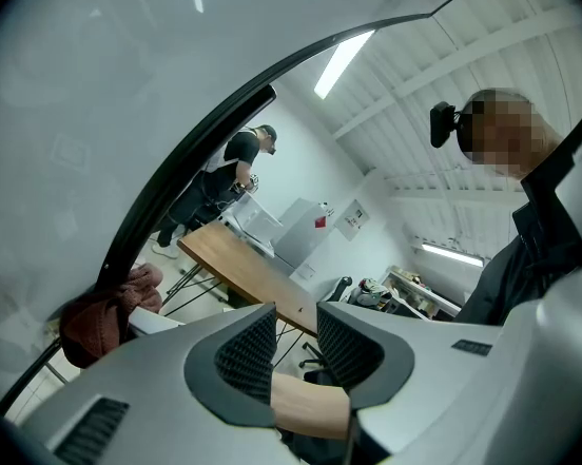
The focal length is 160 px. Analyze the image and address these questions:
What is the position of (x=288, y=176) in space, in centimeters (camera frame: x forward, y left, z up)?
(230.7, 4.4, 84.2)

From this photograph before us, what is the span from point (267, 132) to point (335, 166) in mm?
1654

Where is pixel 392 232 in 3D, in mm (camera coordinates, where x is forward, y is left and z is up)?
(2940, -2094, -26)

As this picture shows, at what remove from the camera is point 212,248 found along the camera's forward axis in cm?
69.2

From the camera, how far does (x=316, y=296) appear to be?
2712mm

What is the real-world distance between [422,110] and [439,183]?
3.239 ft

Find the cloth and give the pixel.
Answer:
(102, 317)

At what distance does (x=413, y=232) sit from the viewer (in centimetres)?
314.8

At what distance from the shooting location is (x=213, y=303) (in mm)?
1398

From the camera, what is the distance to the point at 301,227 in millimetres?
1952

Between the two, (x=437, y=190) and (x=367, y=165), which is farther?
(x=367, y=165)

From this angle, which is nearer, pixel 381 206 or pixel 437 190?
pixel 437 190

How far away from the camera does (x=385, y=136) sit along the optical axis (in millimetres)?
1744

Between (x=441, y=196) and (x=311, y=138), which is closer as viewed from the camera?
(x=441, y=196)

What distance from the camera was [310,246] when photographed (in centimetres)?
204.7

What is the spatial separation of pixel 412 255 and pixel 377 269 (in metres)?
1.253

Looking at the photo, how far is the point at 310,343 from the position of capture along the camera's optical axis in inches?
82.45

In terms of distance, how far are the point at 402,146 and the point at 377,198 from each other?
109.3 cm
